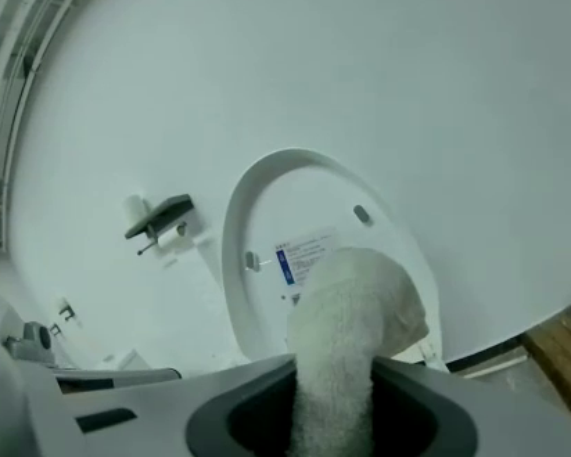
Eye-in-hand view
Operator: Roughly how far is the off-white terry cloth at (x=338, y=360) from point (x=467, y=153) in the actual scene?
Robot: 25.4 in
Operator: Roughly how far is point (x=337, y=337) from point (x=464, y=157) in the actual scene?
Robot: 24.9 in
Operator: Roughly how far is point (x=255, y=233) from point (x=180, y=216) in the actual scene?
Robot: 15.3 in
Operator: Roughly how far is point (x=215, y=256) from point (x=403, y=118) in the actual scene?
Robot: 28.0 in
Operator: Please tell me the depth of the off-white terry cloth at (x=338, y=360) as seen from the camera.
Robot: 2.7 in
